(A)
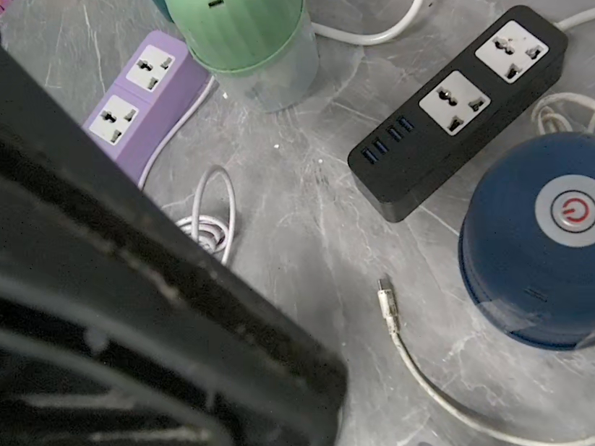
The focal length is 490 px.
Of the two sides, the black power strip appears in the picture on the right.
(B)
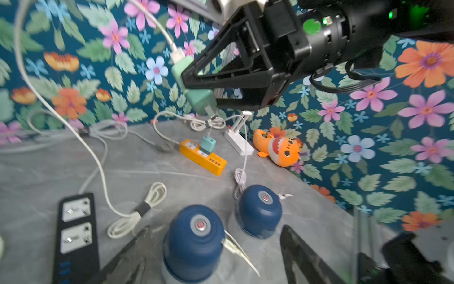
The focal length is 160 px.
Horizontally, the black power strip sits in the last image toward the left.
